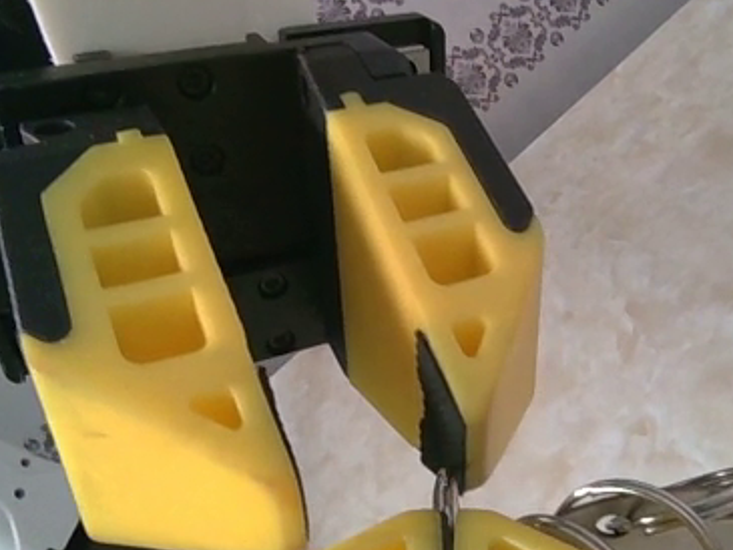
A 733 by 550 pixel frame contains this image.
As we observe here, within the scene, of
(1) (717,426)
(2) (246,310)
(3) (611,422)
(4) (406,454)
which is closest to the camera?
(2) (246,310)

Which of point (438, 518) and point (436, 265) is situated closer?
point (438, 518)

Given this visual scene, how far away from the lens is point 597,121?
674 mm

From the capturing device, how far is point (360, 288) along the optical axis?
0.14 metres

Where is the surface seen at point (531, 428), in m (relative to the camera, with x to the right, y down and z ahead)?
(0.102, 0.095, 0.482)

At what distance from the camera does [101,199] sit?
11.9cm

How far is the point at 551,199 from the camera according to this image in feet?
2.10

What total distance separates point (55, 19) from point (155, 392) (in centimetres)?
8.0

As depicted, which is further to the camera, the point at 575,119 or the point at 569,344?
the point at 575,119

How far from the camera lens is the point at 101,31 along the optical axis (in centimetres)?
14.7

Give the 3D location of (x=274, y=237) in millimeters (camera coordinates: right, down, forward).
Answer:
(-19, -8, 165)

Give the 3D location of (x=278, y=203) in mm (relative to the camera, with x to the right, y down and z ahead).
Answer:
(-17, -14, 162)

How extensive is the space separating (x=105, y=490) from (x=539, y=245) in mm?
69

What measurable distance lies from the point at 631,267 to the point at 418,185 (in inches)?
16.67

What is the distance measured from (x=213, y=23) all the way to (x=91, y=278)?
0.217 ft

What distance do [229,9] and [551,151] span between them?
58.1cm

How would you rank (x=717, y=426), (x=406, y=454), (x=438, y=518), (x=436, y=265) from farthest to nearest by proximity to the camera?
(x=406, y=454)
(x=717, y=426)
(x=436, y=265)
(x=438, y=518)

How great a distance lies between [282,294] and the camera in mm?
170

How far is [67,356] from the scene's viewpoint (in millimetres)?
100

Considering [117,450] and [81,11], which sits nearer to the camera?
[117,450]

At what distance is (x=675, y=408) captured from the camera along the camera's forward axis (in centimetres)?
41.1

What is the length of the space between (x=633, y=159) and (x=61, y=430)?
56.4cm

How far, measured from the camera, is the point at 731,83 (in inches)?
22.51
